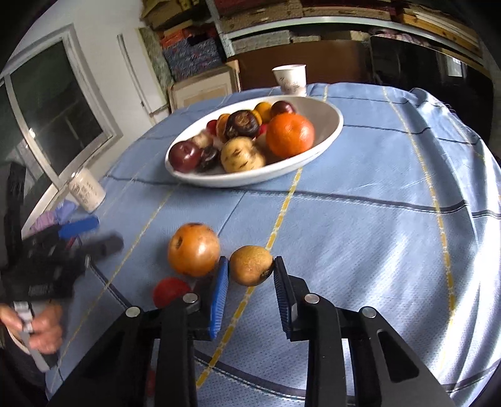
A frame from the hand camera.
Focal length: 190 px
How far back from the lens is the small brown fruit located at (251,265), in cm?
11.1 centimeters
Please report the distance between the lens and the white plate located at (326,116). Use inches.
9.4 inches
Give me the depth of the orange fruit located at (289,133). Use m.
0.159 meters
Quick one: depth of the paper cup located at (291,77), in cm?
32.8 centimeters
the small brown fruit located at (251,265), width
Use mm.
26 millimeters
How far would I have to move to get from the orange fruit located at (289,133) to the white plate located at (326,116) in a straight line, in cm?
12.9 centimeters
